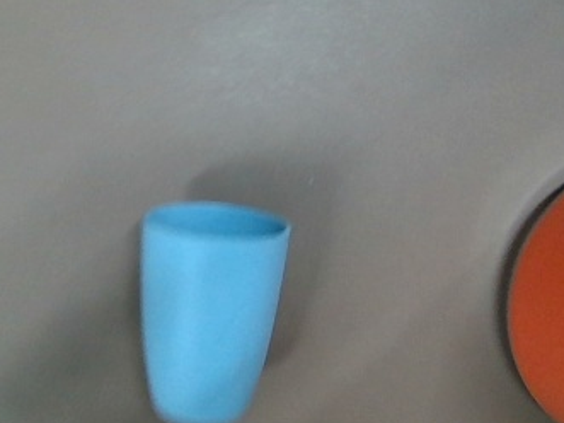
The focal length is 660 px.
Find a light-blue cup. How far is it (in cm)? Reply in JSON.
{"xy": [213, 256], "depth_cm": 32.4}
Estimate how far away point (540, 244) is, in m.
0.38
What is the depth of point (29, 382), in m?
0.39
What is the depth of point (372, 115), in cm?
38.9
